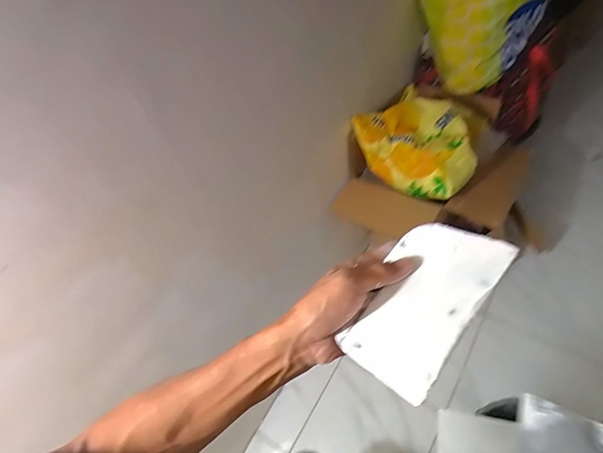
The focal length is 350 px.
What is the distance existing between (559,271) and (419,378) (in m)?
1.371

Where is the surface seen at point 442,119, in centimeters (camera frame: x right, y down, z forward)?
(44.4, -33.9, 110.8)

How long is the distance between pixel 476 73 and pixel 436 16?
0.233 metres

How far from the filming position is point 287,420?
49.25 inches

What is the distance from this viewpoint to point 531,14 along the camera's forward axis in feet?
3.604

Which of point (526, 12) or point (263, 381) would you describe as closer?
point (263, 381)

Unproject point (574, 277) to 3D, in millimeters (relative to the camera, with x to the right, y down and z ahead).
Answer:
(999, 187, 1283)

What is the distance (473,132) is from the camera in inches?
44.91

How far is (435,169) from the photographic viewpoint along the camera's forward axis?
1029mm

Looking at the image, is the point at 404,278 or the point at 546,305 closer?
the point at 404,278

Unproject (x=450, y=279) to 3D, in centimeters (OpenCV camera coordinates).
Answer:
(12.2, 4.3, 28.7)

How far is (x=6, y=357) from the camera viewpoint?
51.7 cm

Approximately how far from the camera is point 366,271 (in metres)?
0.298

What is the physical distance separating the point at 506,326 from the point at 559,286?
0.832ft

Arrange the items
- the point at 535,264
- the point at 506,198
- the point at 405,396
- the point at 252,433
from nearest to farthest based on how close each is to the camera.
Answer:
the point at 405,396, the point at 506,198, the point at 252,433, the point at 535,264

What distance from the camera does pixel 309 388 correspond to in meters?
1.279

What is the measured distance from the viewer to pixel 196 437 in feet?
1.033

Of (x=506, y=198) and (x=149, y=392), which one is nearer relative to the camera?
(x=149, y=392)

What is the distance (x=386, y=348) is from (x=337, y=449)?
114.8cm

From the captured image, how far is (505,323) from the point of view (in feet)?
4.143

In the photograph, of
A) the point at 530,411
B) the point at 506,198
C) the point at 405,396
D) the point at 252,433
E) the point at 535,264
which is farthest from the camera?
the point at 535,264

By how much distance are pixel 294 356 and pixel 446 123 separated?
3.355ft

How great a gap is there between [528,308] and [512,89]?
78.6 cm
